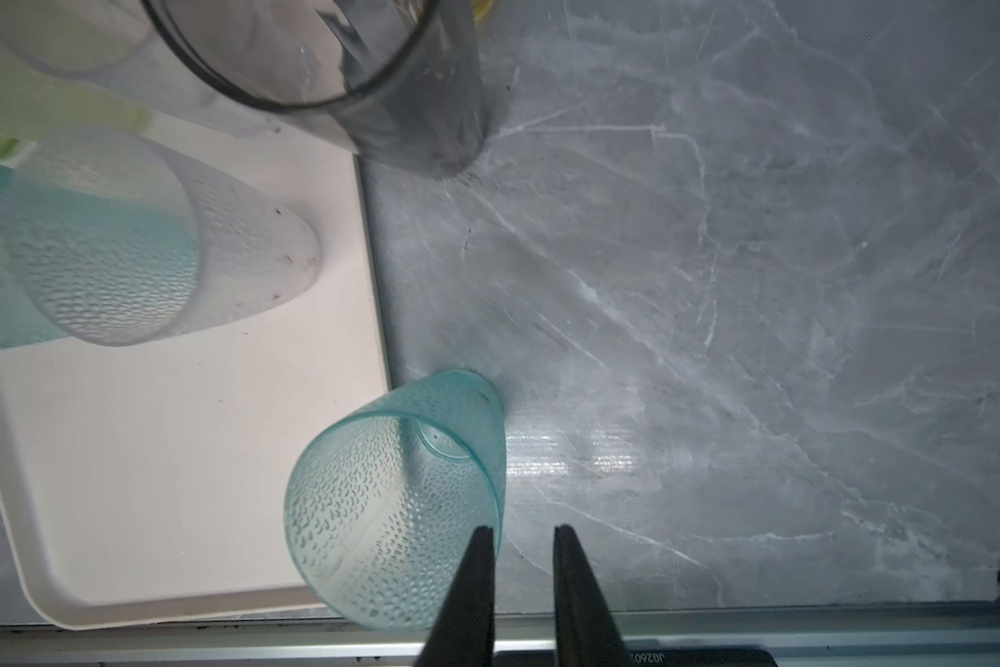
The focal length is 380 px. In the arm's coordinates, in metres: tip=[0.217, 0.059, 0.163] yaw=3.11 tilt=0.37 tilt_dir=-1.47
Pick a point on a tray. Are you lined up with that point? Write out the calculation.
Tray: at (152, 439)
Going straight down, the gripper lands at: (538, 386)
Error right in the picture ≈ -0.257 m
Error up in the picture ≈ -0.036 m
Picture right, in the arm's axes = (cos(yaw), sin(yaw)) = (cos(3.11), sin(3.11)) = (-1.000, 0.032)
Picture up, in the arm's axes = (-sin(yaw), cos(yaw)) = (-0.032, -1.000)
Move = error right * picture right + error up * picture up = -0.257 * (-1.000, 0.032) + (-0.036) * (-0.032, -1.000) = (0.258, 0.028) m
New position = tip + move = (0.217, 0.059) + (0.258, 0.028) = (0.475, 0.087) m
Distance to move = sqrt(0.258^2 + 0.028^2) = 0.260 m
Lined up (within 0.02 m)? 0.260 >= 0.02, so no
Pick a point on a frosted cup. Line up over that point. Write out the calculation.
Frosted cup: at (152, 248)
Going straight down, the gripper lands at: (538, 386)
Error right in the picture ≈ -0.143 m
Error up in the picture ≈ 0.073 m
Picture right, in the arm's axes = (cos(yaw), sin(yaw)) = (cos(3.11), sin(3.11)) = (-1.000, 0.032)
Picture up, in the arm's axes = (-sin(yaw), cos(yaw)) = (-0.032, -1.000)
Move = error right * picture right + error up * picture up = -0.143 * (-1.000, 0.032) + 0.073 * (-0.032, -1.000) = (0.141, -0.078) m
New position = tip + move = (0.217, 0.059) + (0.141, -0.078) = (0.358, -0.019) m
Distance to move = sqrt(0.141^2 + (-0.078)^2) = 0.161 m
Lined up already (within 0.02 m)? 0.161 >= 0.02, so no
